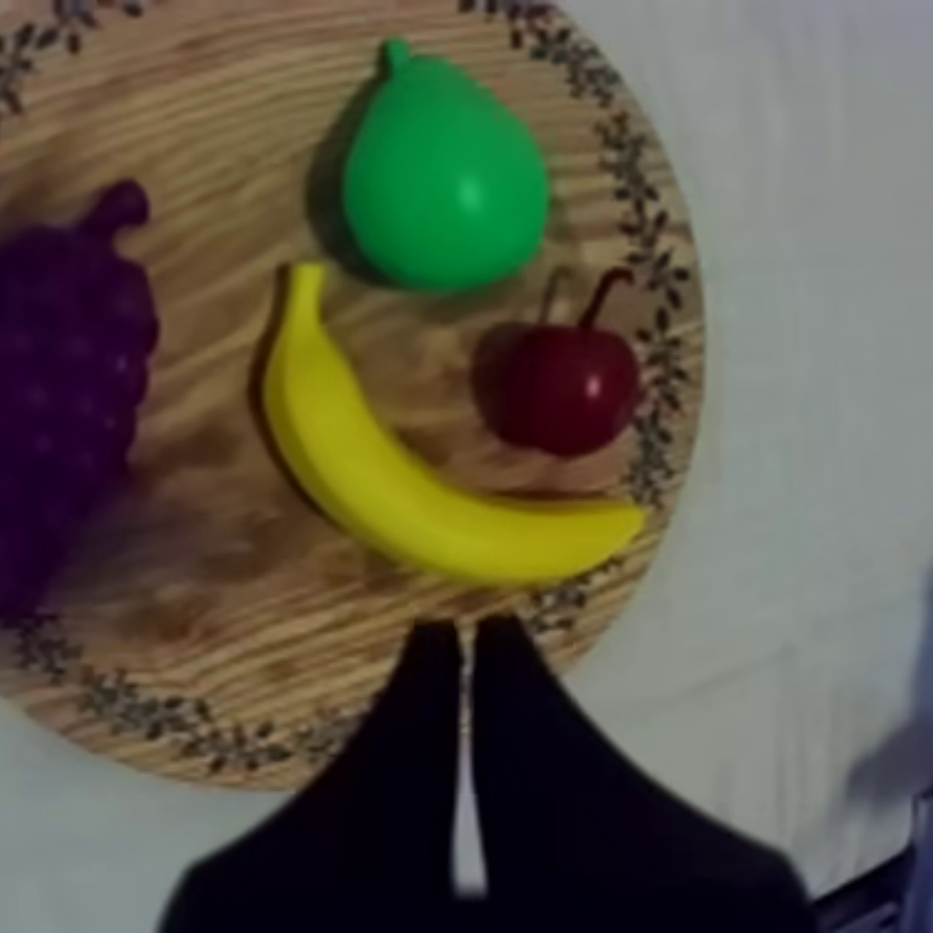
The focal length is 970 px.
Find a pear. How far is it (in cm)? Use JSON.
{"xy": [440, 182], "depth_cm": 30.0}
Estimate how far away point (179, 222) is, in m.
0.327
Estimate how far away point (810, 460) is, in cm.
43.7
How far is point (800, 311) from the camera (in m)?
0.429
